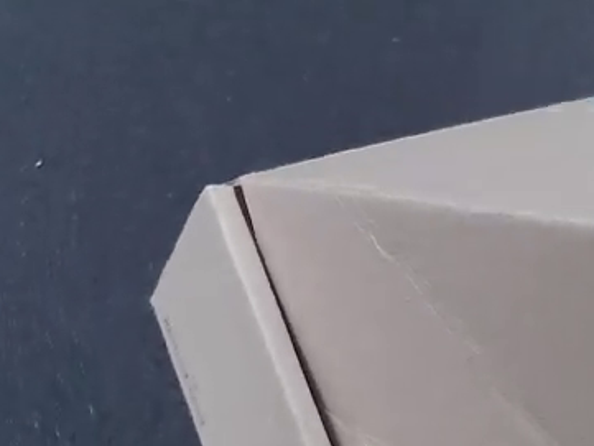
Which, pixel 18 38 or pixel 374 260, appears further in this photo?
pixel 18 38

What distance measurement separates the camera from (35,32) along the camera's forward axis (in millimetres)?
304

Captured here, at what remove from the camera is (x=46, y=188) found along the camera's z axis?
0.28 meters

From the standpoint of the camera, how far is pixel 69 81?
0.986 feet

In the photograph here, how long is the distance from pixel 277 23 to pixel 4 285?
14.2cm

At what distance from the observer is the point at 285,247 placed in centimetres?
19.3

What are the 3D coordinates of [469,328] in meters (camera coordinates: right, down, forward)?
(0.029, 0.018, 0.151)

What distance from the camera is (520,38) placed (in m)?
0.38

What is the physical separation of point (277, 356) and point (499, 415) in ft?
0.20

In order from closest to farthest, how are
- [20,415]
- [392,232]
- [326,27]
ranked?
[392,232]
[20,415]
[326,27]

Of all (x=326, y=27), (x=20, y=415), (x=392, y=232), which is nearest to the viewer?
(x=392, y=232)

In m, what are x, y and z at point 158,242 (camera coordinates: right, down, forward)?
(-0.044, 0.006, 0.290)

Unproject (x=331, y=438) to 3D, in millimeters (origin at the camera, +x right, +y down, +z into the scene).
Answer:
(8, 47, 195)

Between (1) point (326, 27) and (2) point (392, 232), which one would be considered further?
(1) point (326, 27)

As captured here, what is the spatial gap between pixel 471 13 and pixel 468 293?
0.25m

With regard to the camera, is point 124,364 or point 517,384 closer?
point 517,384

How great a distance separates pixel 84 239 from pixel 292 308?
11.0cm

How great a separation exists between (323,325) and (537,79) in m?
0.22

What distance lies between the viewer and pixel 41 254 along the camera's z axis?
276 mm

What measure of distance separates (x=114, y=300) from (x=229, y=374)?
0.07 metres

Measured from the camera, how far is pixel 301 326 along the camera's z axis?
0.19m

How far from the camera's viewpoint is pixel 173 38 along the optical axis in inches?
12.57

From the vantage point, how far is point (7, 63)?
0.30m
